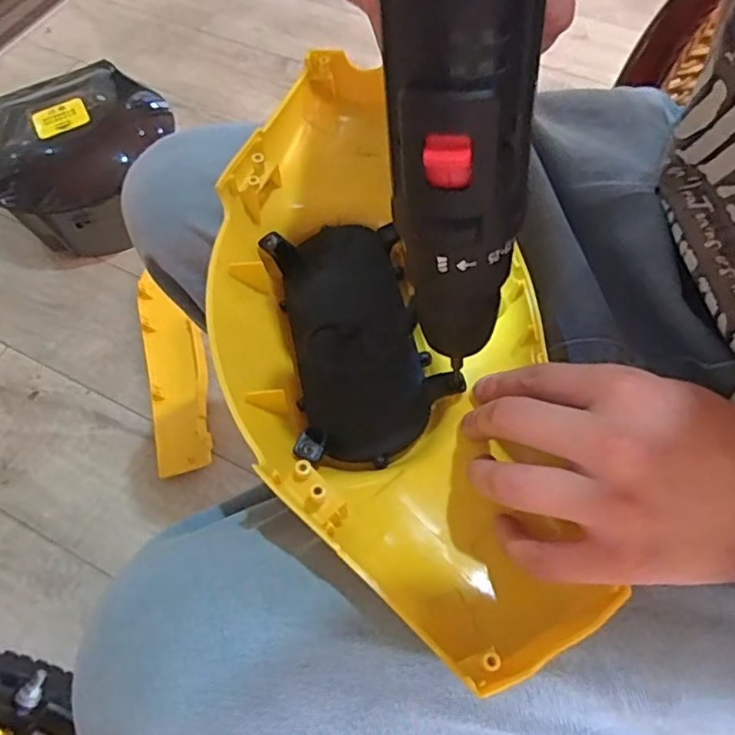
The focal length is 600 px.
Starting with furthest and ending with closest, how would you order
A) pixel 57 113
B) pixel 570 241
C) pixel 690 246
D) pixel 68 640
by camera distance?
pixel 57 113, pixel 68 640, pixel 570 241, pixel 690 246

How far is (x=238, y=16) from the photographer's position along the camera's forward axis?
51.29 inches

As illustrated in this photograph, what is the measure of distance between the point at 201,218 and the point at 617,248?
267 mm

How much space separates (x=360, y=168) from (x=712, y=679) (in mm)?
347

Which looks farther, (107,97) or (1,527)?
(107,97)

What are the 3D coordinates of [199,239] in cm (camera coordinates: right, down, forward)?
(-11.3, -8.6, 40.4)

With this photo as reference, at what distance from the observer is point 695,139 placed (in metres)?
0.320

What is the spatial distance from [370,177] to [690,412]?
10.25 inches

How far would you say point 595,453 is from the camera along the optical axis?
23.4 centimetres

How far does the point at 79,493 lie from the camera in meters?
0.807

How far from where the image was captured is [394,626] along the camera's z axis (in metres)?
0.266

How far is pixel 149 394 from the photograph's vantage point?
0.870 meters

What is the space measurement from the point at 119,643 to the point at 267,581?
0.069 meters

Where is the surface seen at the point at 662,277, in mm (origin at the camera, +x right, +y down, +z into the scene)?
(178, -55, 362)

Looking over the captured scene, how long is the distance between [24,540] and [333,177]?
2.201ft

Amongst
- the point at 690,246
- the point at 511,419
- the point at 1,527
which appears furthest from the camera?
the point at 1,527

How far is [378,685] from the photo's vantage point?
0.258m

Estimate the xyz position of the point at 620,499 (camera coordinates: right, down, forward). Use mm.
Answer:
(96, 50, 227)

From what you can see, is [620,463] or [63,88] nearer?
[620,463]

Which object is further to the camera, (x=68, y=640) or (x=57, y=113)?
(x=57, y=113)

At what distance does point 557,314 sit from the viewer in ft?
1.174

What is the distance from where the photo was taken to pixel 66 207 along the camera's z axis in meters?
0.887

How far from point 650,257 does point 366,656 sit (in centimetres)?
27.8
